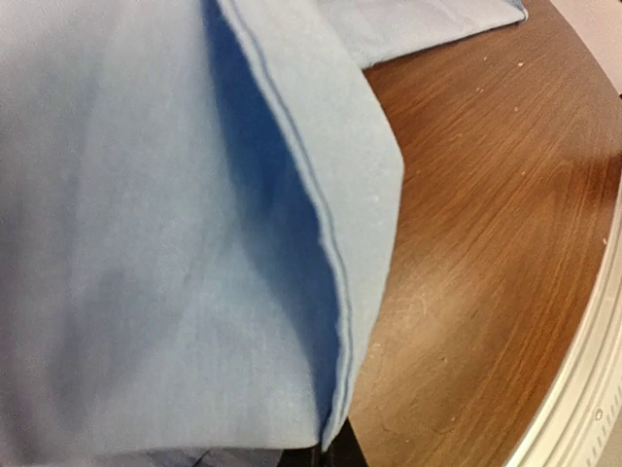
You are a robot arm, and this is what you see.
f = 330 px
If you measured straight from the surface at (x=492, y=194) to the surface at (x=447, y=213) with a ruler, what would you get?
About 4.3 cm.

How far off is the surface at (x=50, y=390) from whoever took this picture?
7.4 cm from the camera.

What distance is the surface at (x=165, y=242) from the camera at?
About 9.9 cm.

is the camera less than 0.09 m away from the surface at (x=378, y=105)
no

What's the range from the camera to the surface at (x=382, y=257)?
Around 13.3 cm.

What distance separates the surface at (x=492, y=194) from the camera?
Approximately 17.7 cm.

